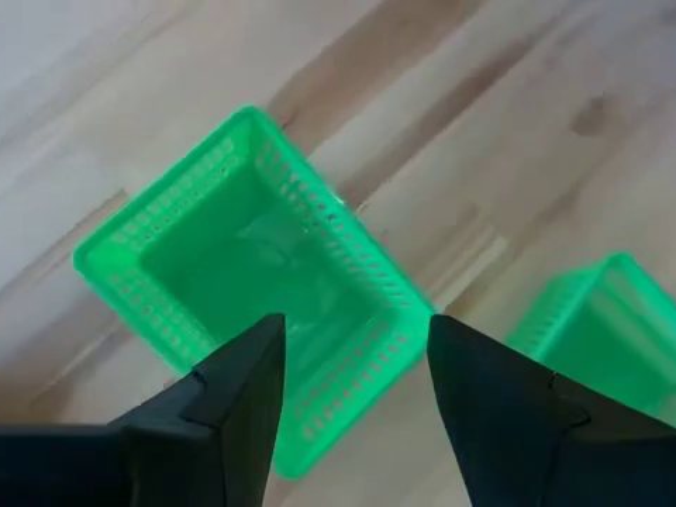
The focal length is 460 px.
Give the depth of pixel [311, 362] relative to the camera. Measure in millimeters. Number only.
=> 282
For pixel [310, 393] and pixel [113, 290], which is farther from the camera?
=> pixel [310, 393]
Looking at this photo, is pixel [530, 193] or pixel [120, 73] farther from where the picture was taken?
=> pixel [530, 193]
